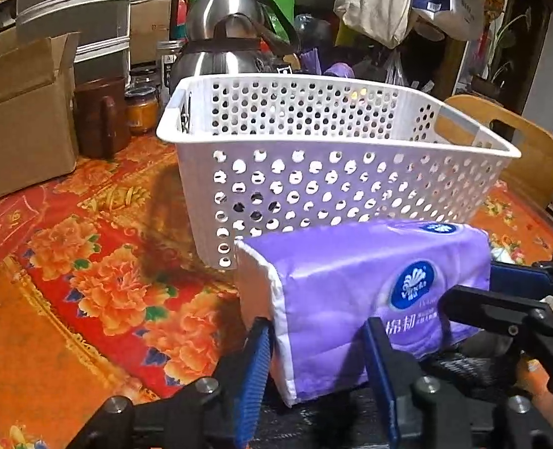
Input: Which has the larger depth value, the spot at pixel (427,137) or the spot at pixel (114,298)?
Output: The farther one is the spot at pixel (427,137).
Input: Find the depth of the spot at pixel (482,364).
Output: Roughly 5.7 in.
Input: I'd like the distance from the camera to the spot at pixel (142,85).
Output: Maybe 18.9 in.
